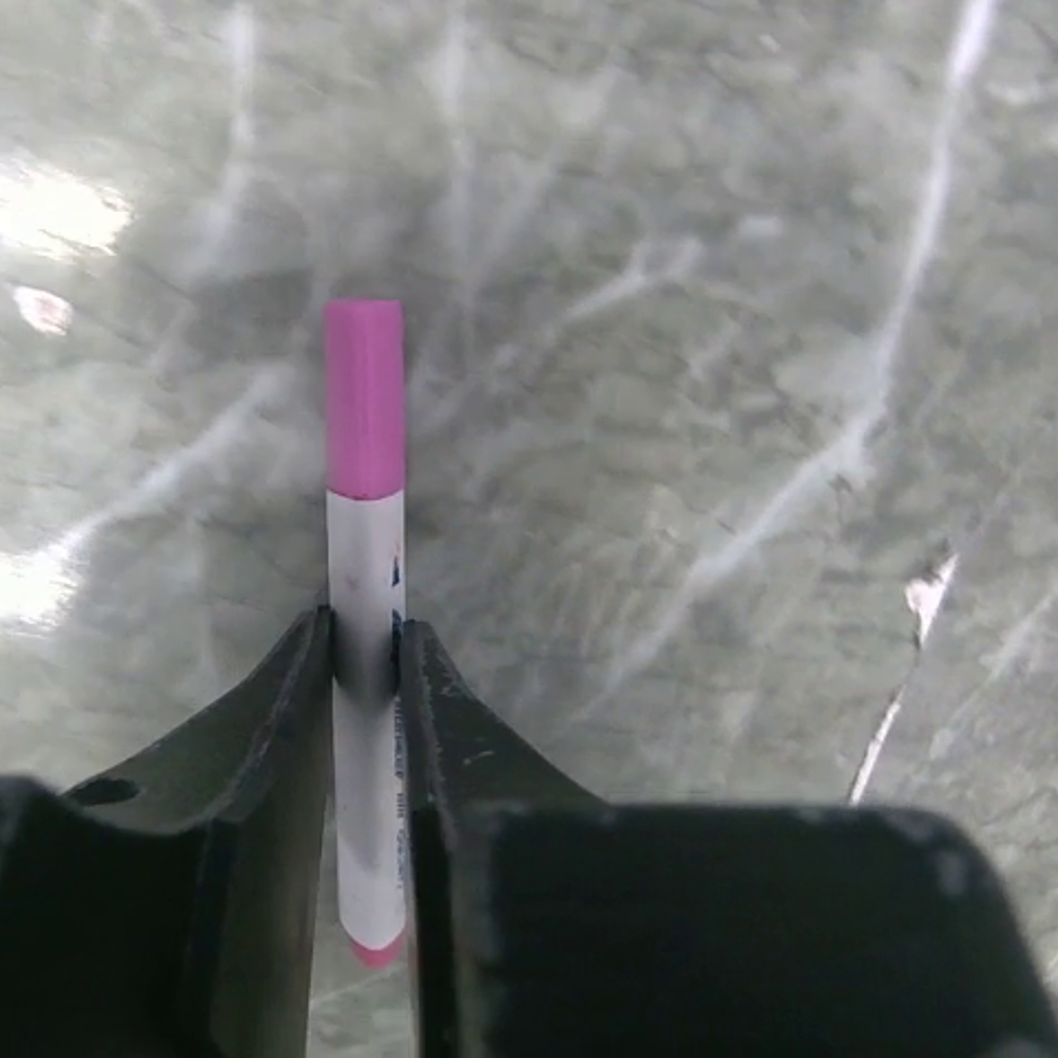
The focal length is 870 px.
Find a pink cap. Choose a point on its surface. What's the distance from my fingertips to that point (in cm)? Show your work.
Where the fingertips would meet: at (370, 637), depth ≈ 14.9 cm
Pink cap: at (360, 329), depth ≈ 12.7 cm
Forward = object depth - fingertip depth = 12.7 - 14.9 = -2.2 cm
Right of the fingertips ≈ -0.1 cm
Down from the fingertips ≈ -4.8 cm
Distance = √(forward² + right² + down²) = √((-2.2)² + (-0.1)² + (-4.8)²) = 5.3 cm
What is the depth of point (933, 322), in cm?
16.0
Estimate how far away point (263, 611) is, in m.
0.15
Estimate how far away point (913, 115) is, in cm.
14.8
